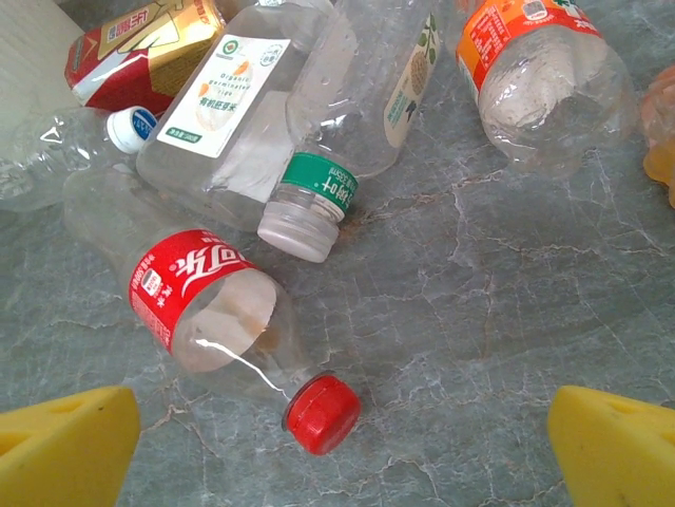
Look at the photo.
1. Please tell me the depth of the point at <333, 222> as seen from the camera. Report lengths in m.
Approximately 0.216 m
2. The point at <528, 133> vs the point at <633, 52>: is the first one nearer the camera?
Yes
3. Could you estimate how far the point at <525, 20> is from the camera, in m?
Approximately 0.179 m
4. How long would a straight line from the point at <333, 222> to the point at <377, 182> be, in m?
Approximately 0.048 m
5. Find the distance between the point at <443, 244> and the camera. Report lengths in m.
Approximately 0.217 m
6. Which of the point at <537, 147> and the point at <377, 182> is at the front, depth-wise?
The point at <537, 147>
